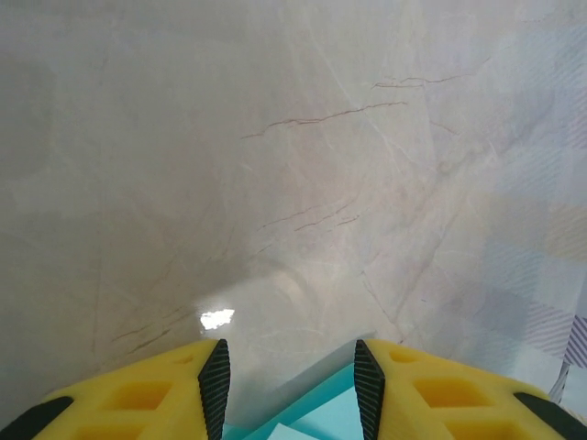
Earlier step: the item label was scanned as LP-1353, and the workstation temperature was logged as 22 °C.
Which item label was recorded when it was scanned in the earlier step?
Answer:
The item label was recorded as LP-1353.
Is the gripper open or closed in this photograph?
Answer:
Open
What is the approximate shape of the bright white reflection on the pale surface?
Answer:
Roughly rectangular
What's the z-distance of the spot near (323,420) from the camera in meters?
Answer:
~0.131 metres
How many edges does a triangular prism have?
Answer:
Nine edges
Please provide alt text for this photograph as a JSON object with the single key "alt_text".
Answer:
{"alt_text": "A yellow gripper with black ridged tips above a pale, brown-veined surface, with a teal object at the bottom and checked material at the right."}
